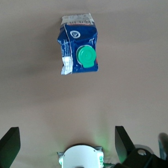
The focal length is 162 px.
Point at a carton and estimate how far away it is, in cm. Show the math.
Location: (79, 50)
Opposite edges: (61, 45), (96, 42)
Apparent size = √((96 - 61)² + (45 - 42)²) = 35 px
Real size ≈ 6.0 cm
Depth = focal length · real size / apparent size = 162 · 6.0 / 35 = 27.8 cm
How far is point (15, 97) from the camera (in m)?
0.54
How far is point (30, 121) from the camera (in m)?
0.59
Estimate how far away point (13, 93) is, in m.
0.53
